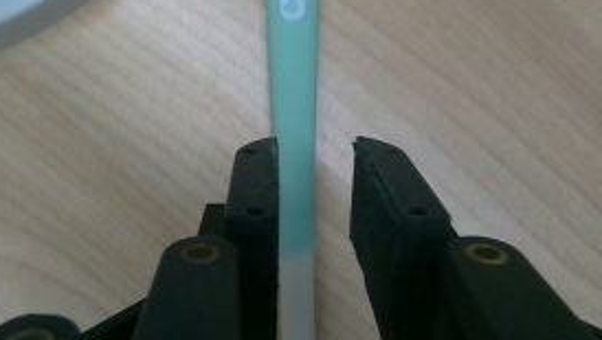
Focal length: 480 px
Prompt: Find the depth of the mint spatula at (295,71).
Response: about 13.5 cm

Prompt: Report the depth value at pixel (31,301).
Response: about 13.1 cm

Prompt: Work out how far pixel (389,55) is from the mint spatula at (295,71).
Response: about 2.9 cm

Prompt: What's the distance to pixel (341,31) from the camera position?
Response: about 14.1 cm

Prompt: How far are pixel (31,301) and pixel (187,91) from each other?
Response: about 7.3 cm

